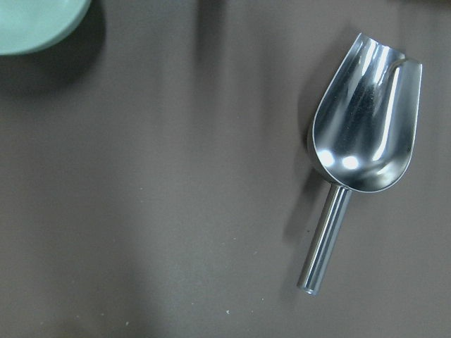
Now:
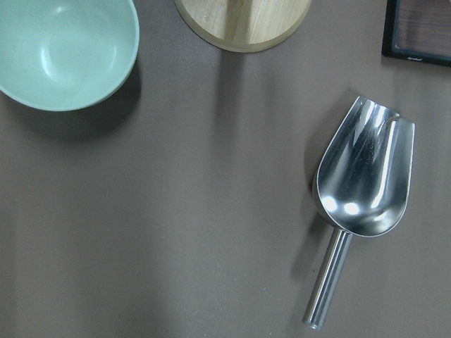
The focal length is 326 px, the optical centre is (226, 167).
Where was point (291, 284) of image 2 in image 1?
[284, 247]
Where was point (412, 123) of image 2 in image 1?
[419, 64]
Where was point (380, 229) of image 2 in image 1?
[382, 183]
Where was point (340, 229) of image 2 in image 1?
[338, 185]
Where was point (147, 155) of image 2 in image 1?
[118, 109]
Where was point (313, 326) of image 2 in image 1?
[309, 291]
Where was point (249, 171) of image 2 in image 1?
[236, 124]
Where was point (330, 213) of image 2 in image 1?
[327, 168]
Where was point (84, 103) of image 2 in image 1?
[32, 44]
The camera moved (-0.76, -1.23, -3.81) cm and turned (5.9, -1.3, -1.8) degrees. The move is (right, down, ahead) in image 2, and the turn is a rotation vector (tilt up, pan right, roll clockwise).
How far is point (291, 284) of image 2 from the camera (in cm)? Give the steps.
In image 1: (284, 247)
Lens distortion: small
Without the rotation = (284, 247) rotated by (-5.9, 1.3, 1.8) degrees = (290, 286)
Shift in y = 286 - 284 = 2 px, too small to triangulate
Depth: about 35.3 cm
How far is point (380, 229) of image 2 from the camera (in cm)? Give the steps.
In image 1: (382, 183)
Lens distortion: small
Without the rotation = (382, 183) rotated by (-5.9, 1.3, 1.8) degrees = (392, 222)
Shift in x = 392 - 380 = 12 px
Pixels from centre = 392 - 226 = 166 px
Depth = (focal length * move right - pixels from centre * move ahead) / shift = (326 * (-0.76) - 166 * (-3.81)) / 12 = (-247.76 - (-632.46)) / 12 = 384.7 / 12 = 32.1 cm
